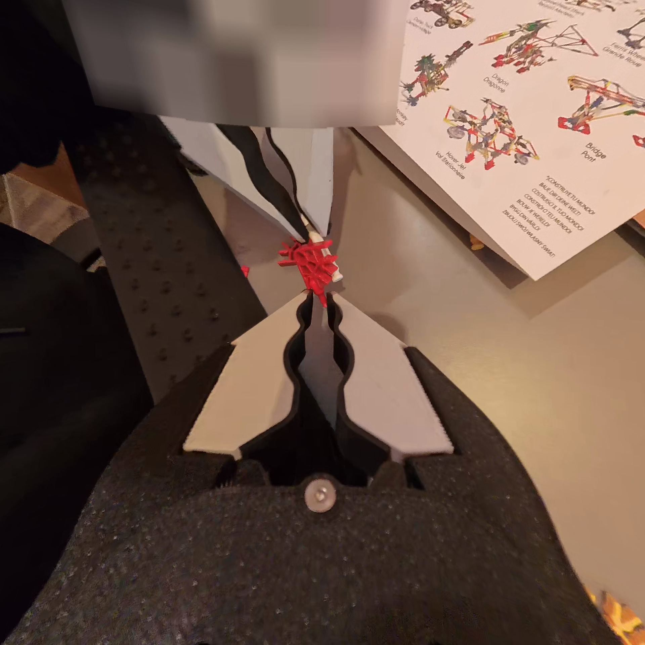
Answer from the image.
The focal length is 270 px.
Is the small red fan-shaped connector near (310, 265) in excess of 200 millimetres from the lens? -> no
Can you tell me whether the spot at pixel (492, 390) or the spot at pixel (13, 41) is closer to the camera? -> the spot at pixel (492, 390)
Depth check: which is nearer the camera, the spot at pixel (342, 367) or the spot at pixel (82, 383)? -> the spot at pixel (342, 367)
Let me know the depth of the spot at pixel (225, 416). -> 71 millimetres
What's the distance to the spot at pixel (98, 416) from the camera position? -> 198 millimetres
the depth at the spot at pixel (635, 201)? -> 113 millimetres
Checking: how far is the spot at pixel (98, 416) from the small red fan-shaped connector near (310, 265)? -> 195 millimetres
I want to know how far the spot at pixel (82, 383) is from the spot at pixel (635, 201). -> 337 millimetres
